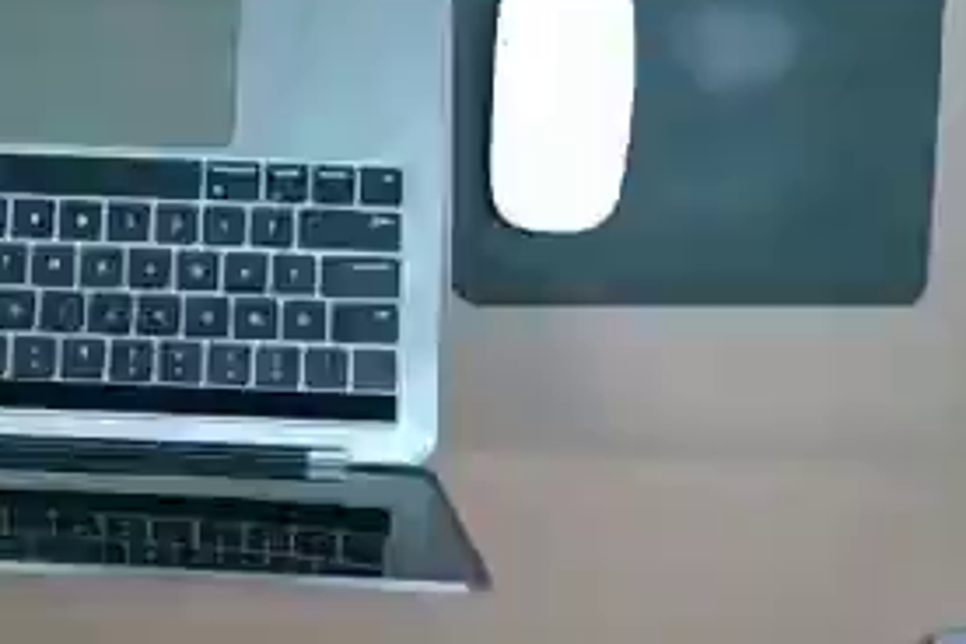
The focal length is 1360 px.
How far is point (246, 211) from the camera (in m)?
0.535
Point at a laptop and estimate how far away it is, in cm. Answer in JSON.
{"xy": [57, 253], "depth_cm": 53.3}
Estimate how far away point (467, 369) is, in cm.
60.8
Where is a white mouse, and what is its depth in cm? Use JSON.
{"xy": [561, 96], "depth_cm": 56.1}
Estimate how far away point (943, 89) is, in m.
0.579
